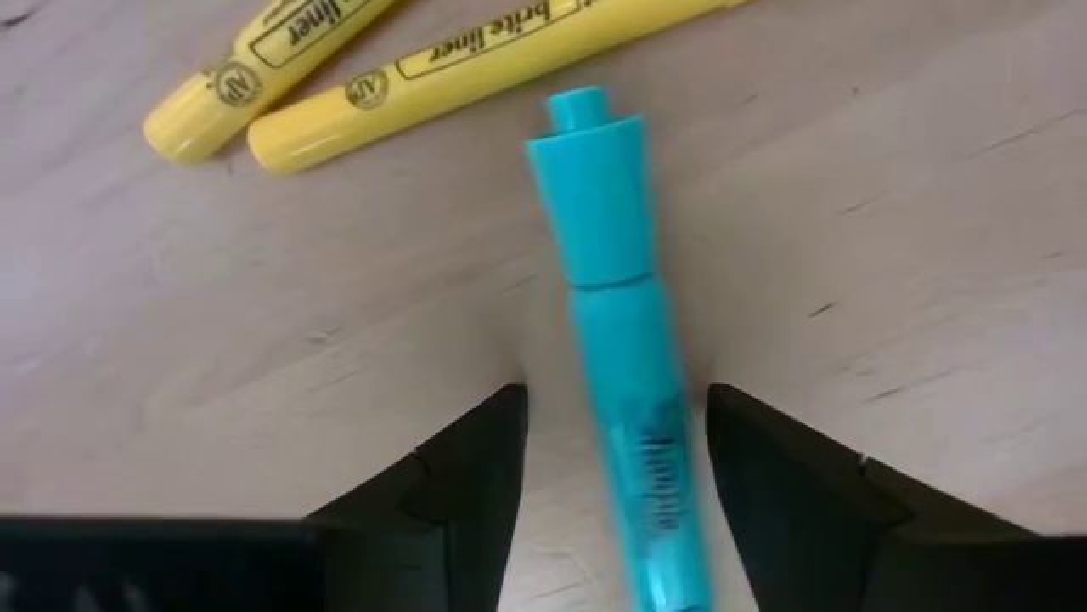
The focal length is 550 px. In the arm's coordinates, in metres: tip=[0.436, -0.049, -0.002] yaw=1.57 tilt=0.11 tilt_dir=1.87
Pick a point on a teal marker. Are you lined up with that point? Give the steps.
Teal marker: at (615, 323)
Spot straight below the gripper: (599, 407)
Gap right in the picture ≈ 0.000 m
Gap up in the picture ≈ 0.021 m
Picture right, in the arm's axes = (cos(yaw), sin(yaw)) = (cos(1.57), sin(1.57)) = (0.001, 1.000)
Picture up, in the arm's axes = (-sin(yaw), cos(yaw)) = (-1.000, 0.001)
Move = gap right * picture right + gap up * picture up = 0.000 * (0.001, 1.000) + 0.021 * (-1.000, 0.001) = (-0.021, 0.000) m
Goal = tip + move = (0.436, -0.049) + (-0.021, 0.000) = (0.415, -0.049) m
Distance to move = sqrt((-0.021)^2 + 0.000^2) = 0.021 m
Lined up (within 0.02 m)? 0.021 >= 0.02, so no
